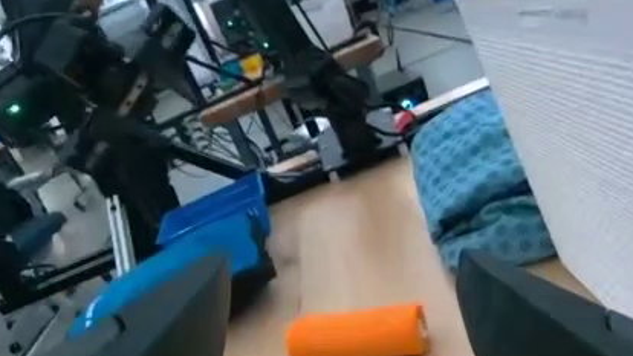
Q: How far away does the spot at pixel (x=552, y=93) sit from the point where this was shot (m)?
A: 0.244
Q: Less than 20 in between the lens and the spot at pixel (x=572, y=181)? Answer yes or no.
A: Yes.
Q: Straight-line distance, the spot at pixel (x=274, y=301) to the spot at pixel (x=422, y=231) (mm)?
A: 166
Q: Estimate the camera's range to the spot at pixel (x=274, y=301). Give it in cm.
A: 49.7
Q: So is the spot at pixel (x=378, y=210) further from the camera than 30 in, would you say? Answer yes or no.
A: No.
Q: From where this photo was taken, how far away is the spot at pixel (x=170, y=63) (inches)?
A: 20.7
